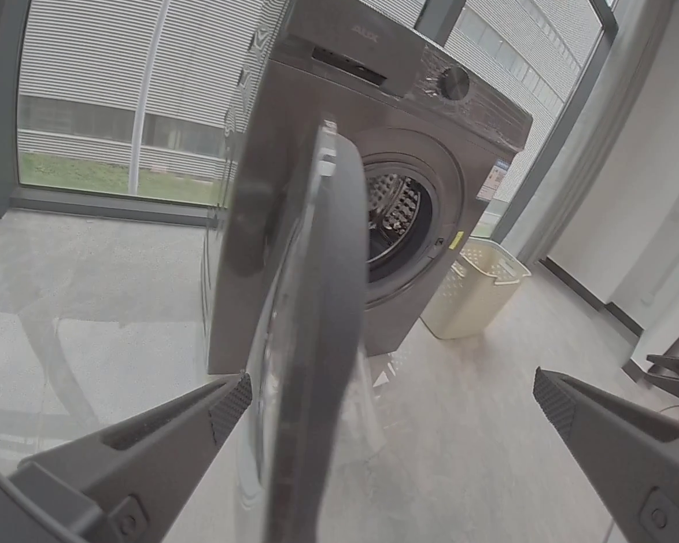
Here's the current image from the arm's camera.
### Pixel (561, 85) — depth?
It's about 56.6in away.

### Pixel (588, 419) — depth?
It's about 2.3in away.

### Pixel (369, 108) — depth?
It's about 16.2in away.

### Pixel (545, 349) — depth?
It's about 51.6in away.

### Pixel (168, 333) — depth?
It's about 30.6in away.

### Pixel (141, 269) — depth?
It's about 35.5in away.

